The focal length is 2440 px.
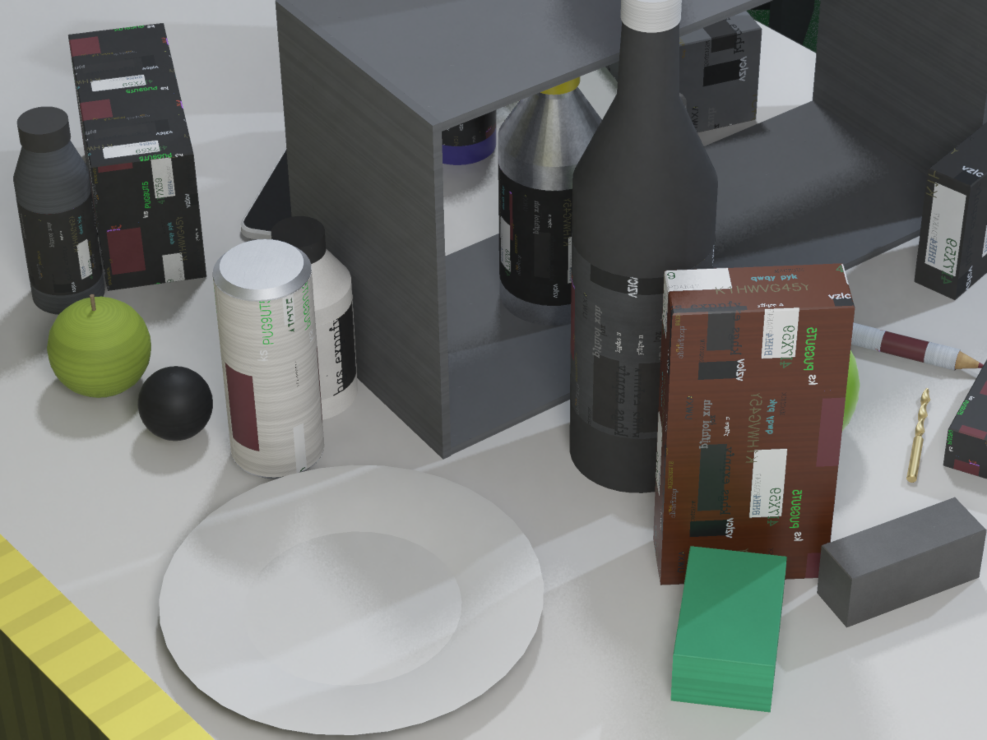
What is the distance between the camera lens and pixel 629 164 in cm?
123.9

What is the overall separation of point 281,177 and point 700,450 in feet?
1.50

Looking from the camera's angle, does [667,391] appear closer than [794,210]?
Yes

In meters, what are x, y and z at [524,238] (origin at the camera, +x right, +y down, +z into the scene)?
(0.018, -0.078, 1.438)

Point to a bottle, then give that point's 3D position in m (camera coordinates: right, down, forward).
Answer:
(56,212), at (-0.259, -0.093, 1.447)

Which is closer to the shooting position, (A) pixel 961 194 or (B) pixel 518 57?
(B) pixel 518 57

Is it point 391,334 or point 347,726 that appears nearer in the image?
point 347,726

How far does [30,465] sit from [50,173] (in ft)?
0.58

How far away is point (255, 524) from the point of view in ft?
4.36

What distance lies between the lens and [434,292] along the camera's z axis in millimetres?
1315

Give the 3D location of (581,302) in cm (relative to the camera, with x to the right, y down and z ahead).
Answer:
(4.7, -3.6, 130.2)

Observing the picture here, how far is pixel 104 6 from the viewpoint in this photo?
178.1cm

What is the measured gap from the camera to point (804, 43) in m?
3.15

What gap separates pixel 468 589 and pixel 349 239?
21.9 centimetres

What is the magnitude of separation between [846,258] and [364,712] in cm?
48.0

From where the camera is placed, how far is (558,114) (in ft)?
4.58

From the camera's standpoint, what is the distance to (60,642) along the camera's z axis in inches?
25.64

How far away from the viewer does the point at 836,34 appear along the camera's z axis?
1.61 meters
